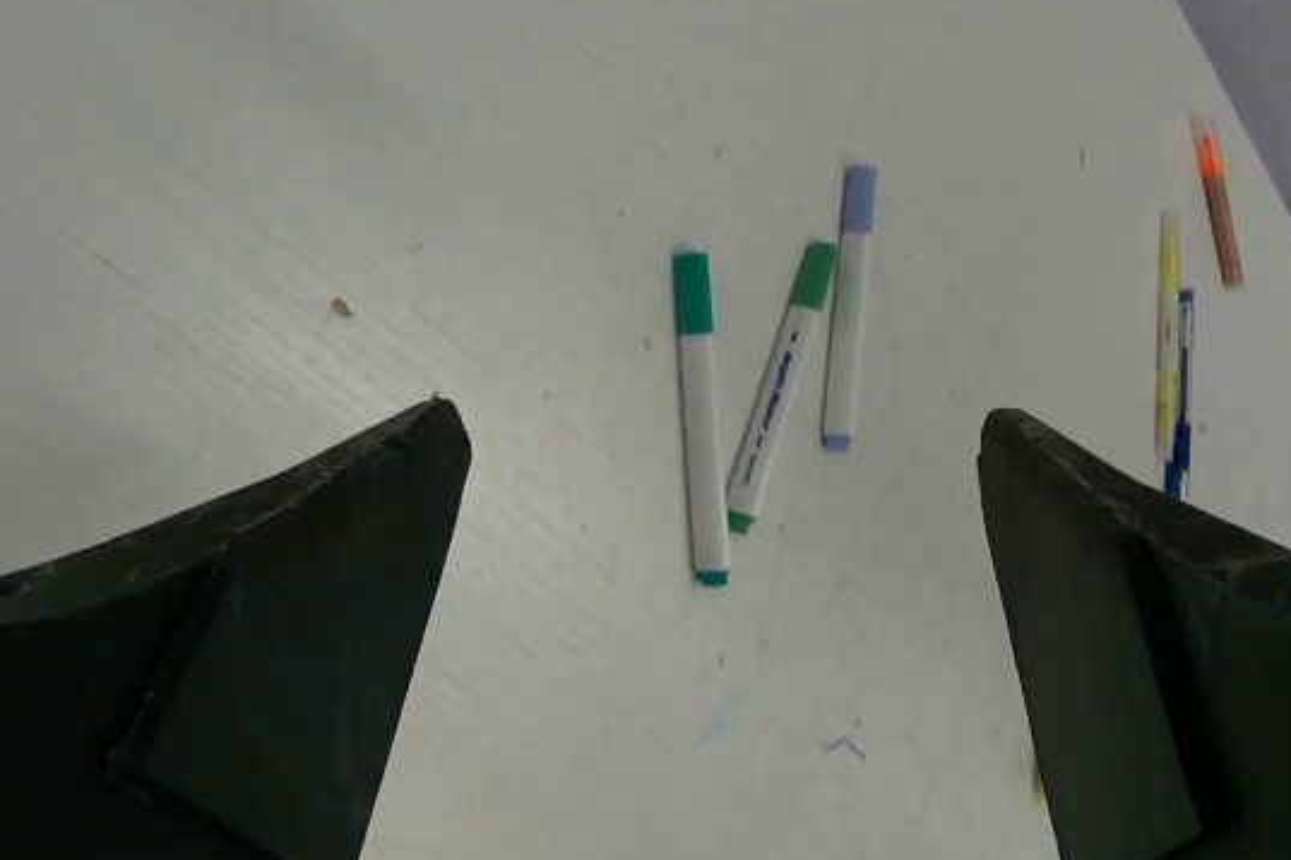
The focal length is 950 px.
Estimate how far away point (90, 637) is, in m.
0.068
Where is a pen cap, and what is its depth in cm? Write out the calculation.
Pixel: (693, 289)
Edge pixels: (689, 250), (695, 334)
Size in the image = √((695 − 689)² + (334 − 250)²) = 84 px
Actual size ≈ 3.1 cm
Depth = focal length × actual size ÷ size in the image = 950 × 3.1 ÷ 84 = 35.1 cm
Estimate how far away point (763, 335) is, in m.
0.376
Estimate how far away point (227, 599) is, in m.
0.084
